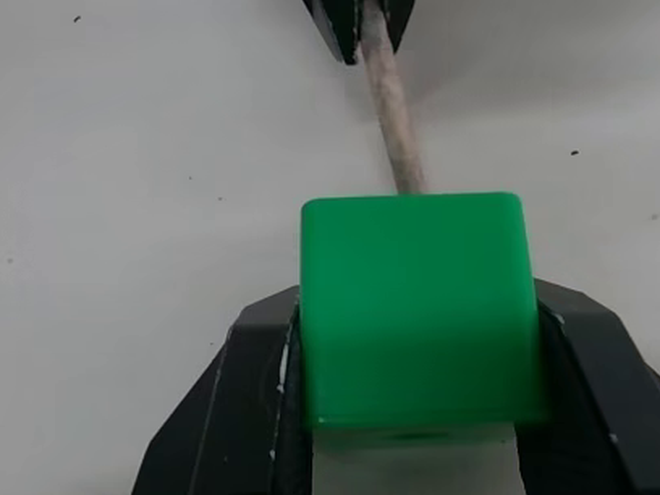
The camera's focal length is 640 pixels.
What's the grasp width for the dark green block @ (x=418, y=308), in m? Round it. Close to 0.03 m.
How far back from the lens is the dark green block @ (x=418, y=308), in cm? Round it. I'd say 7 cm.
